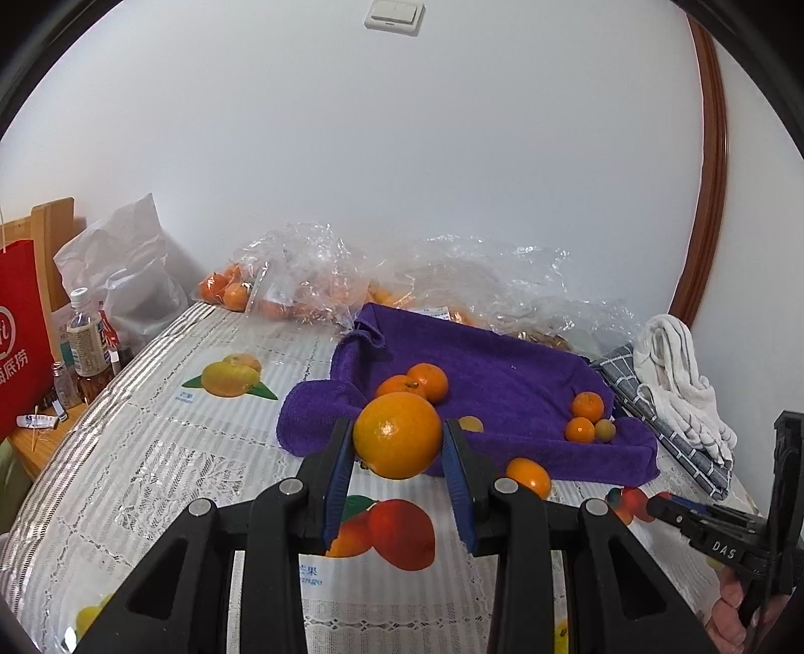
### the depth at the large orange in cm? Roughly is fine. Don't use digits.
eleven centimetres

### how far the purple towel @ (503, 383) from the table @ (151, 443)
Answer in cm. Roughly is fine. Don't use digits.
thirty-six centimetres

### So how far away from us is the table in this picture in cm? Roughly is fine. Don't use digits.
sixteen centimetres

### How wide is the large orange, so I know how far to open the claw in cm? Roughly is fine. Don't use digits.
three centimetres

